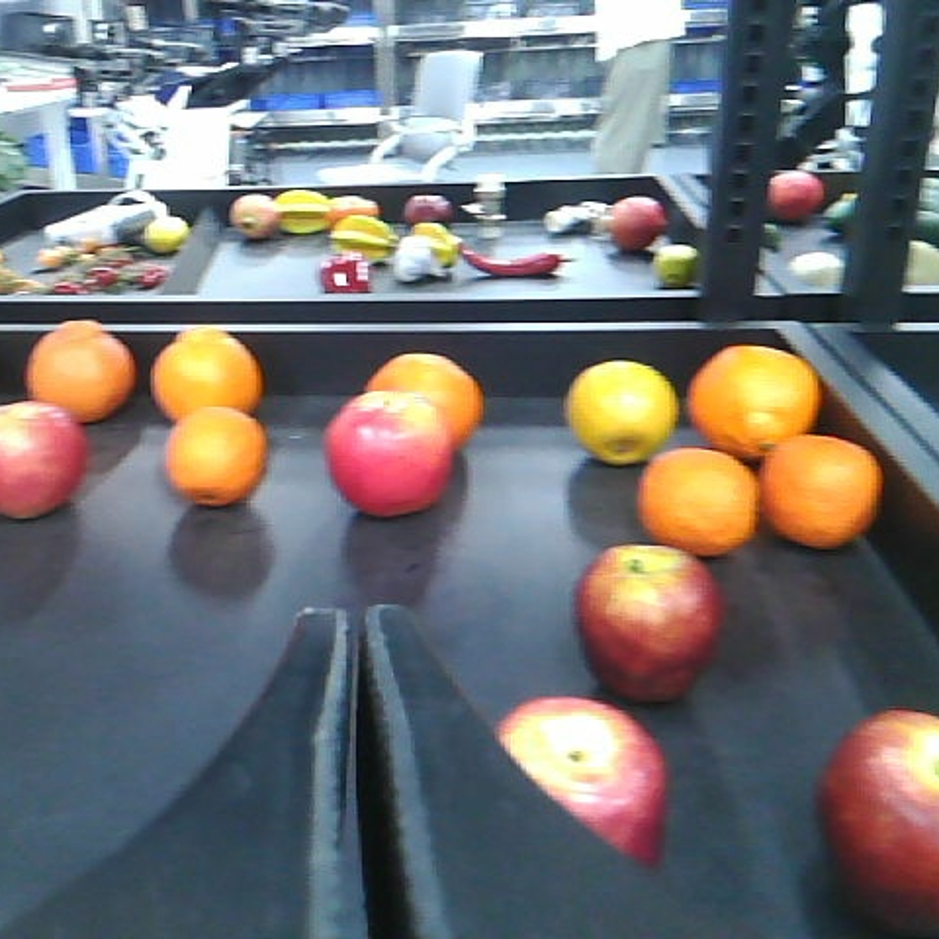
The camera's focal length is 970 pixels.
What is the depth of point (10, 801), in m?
0.482
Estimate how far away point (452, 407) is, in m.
0.785
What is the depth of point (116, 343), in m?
0.945
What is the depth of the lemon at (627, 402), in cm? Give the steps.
Physical span ≈ 8.3 cm
Edge pixels: (583, 447), (658, 372)
Apparent span = sqrt((658 - 583)^2 + (447 - 372)^2) = 106 px
Depth = focal length * physical span / apparent span = 970 * 8.3 / 106 = 76.0 cm
